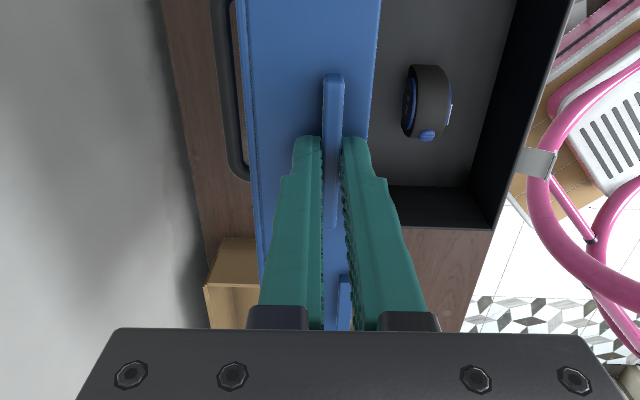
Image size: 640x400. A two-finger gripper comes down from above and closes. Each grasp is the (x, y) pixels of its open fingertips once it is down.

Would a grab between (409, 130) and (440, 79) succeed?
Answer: No

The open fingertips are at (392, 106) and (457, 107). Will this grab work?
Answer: Yes

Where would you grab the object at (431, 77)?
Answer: [[395, 103], [455, 105]]

